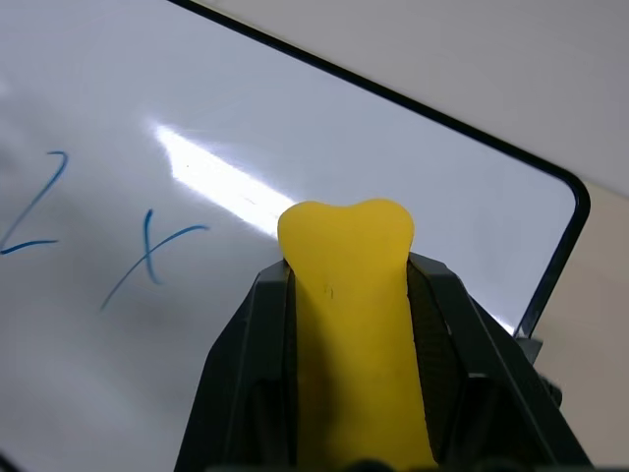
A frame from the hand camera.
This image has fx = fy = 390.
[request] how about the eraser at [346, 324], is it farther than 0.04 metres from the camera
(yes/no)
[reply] Yes
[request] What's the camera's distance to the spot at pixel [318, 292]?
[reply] 0.090 metres
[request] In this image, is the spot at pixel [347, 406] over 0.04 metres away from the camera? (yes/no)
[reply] Yes
